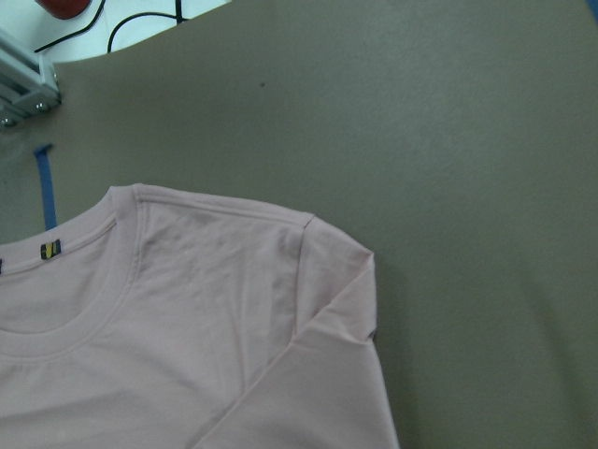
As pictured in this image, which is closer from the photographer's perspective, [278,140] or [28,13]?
[278,140]

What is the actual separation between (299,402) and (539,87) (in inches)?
9.46

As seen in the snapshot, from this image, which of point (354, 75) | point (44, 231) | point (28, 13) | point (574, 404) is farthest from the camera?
point (28, 13)

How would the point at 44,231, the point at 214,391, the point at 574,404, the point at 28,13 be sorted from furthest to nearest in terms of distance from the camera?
the point at 28,13, the point at 44,231, the point at 214,391, the point at 574,404

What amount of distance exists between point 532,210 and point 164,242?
0.237 meters

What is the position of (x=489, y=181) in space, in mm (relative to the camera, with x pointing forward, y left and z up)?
(260, -114, 25)

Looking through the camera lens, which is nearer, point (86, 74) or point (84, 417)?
point (84, 417)

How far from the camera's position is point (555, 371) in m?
0.232

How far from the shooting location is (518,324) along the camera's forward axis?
0.241 m

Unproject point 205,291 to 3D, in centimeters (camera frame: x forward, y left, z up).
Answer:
(29.0, 6.4, -4.6)

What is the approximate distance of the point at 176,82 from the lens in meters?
0.330

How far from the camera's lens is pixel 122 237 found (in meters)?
0.313

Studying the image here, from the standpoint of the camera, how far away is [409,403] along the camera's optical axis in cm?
24.7

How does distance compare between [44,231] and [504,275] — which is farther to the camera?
[44,231]

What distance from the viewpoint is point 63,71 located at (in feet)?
1.156

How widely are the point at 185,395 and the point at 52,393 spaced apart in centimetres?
10.2

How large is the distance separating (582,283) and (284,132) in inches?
7.97

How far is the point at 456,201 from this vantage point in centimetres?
26.3

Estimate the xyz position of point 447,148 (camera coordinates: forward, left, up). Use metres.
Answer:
(0.270, -0.092, 0.047)

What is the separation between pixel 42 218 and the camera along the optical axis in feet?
1.095

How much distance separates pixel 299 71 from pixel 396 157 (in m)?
0.095

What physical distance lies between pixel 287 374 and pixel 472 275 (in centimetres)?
12.5

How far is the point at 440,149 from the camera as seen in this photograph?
0.271 m
